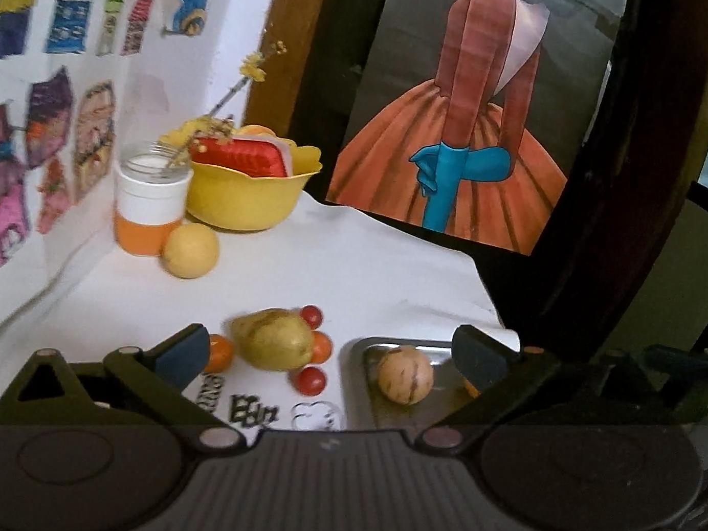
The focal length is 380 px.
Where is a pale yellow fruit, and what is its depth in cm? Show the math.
Position in the image: (192, 246)
Opposite edges: (190, 223), (190, 278)
Span in the image = 278 - 223 = 55 px
Real span ~ 5.5 cm
Depth = focal length * real span / span in the image = 380 * 5.5 / 55 = 38.0 cm
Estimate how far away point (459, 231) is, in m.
0.928
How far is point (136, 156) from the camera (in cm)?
35.6
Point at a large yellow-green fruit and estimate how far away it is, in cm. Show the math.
Position in the image: (274, 339)
Opposite edges: (265, 310), (281, 371)
Span in the image = sqrt((281 - 265)**2 + (371 - 310)**2) = 63 px
Real span ~ 5.0 cm
Depth = focal length * real span / span in the image = 380 * 5.0 / 63 = 30.2 cm
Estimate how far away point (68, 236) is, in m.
0.277
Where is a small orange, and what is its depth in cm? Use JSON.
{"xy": [220, 357], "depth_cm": 27.4}
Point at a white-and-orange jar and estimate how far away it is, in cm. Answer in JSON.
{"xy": [149, 202], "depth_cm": 34.6}
